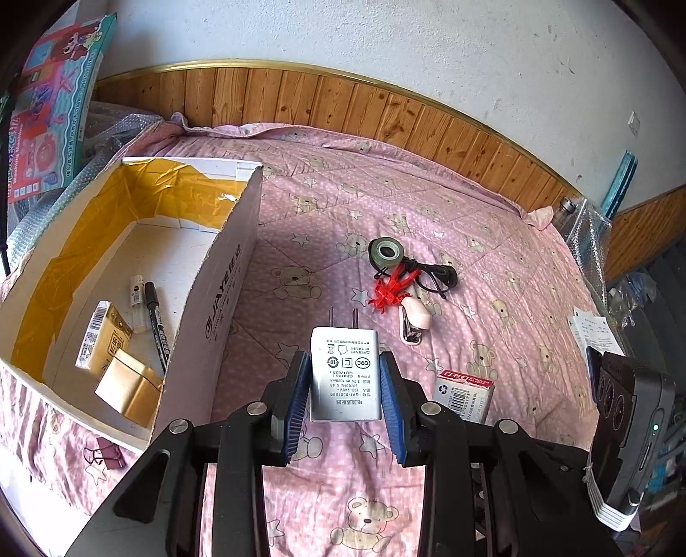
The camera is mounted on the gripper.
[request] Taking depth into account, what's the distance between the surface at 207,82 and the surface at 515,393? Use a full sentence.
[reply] The segment joining the surface at 207,82 and the surface at 515,393 has a length of 36.8 in.
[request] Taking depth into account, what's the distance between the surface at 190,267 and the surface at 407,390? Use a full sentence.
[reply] The segment joining the surface at 190,267 and the surface at 407,390 has a length of 12.4 in.
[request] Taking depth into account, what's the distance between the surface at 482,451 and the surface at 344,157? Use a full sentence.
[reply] The segment joining the surface at 482,451 and the surface at 344,157 has a length of 26.7 in.
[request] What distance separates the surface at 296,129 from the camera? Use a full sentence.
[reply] From the viewpoint of this photo, the surface at 296,129 is 23.2 in away.
